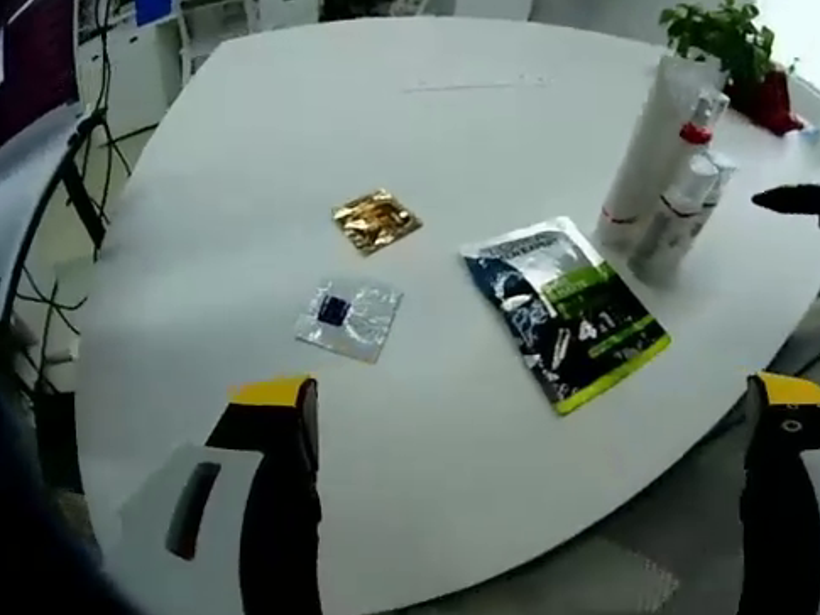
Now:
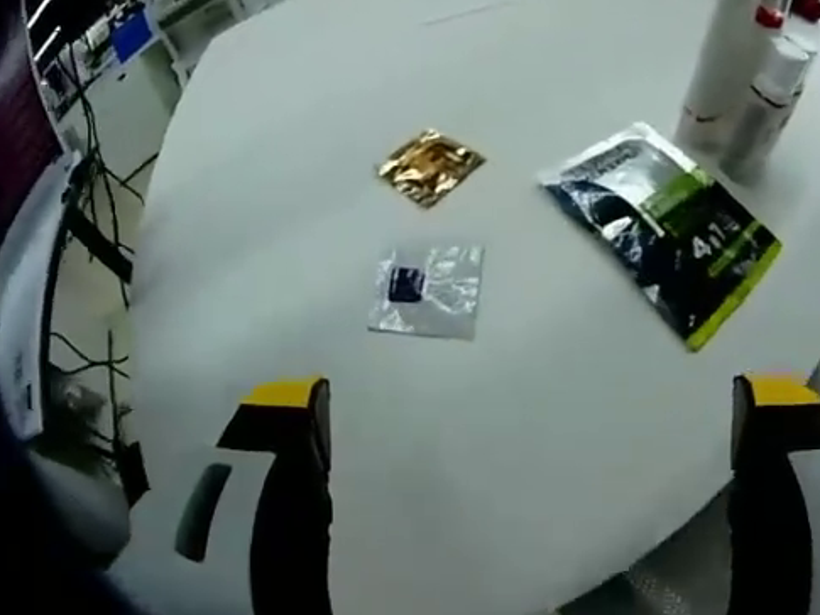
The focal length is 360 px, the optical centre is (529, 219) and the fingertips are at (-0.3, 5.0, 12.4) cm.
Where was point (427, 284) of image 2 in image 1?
[350, 313]
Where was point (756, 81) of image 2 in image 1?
[667, 192]
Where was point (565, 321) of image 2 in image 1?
[453, 368]
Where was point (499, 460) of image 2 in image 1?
[374, 463]
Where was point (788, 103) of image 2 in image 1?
[698, 213]
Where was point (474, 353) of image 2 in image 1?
[372, 377]
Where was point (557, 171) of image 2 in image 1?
[477, 247]
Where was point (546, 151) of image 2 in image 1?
[475, 227]
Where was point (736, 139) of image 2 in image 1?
[644, 242]
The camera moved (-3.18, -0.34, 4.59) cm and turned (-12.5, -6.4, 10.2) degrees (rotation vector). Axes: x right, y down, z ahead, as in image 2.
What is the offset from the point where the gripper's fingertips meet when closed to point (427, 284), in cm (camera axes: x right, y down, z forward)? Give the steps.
In image 1: (350, 313)
Lens distortion: too large to triangulate
Depth by eye: about 21.0 cm
Right of the camera: about -6.2 cm
Down from the camera: about 3.9 cm
Offset = (right, down, depth) - fingertips = (-6.2, 3.9, 21.0) - (-0.3, 5.0, 12.4) = (-5.9, -1.1, 8.6) cm
Would closing now pinch that exact spot? no
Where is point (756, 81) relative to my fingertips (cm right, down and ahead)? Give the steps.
In image 1: (667, 192)
Lens distortion: too large to triangulate
Depth by eye: about 20.5 cm
Right of the camera: about 16.2 cm
Down from the camera: about -9.8 cm
Offset = (right, down, depth) - fingertips = (16.2, -9.8, 20.5) - (-0.3, 5.0, 12.4) = (16.5, -14.8, 8.1) cm
Would closing now pinch that exact spot? no
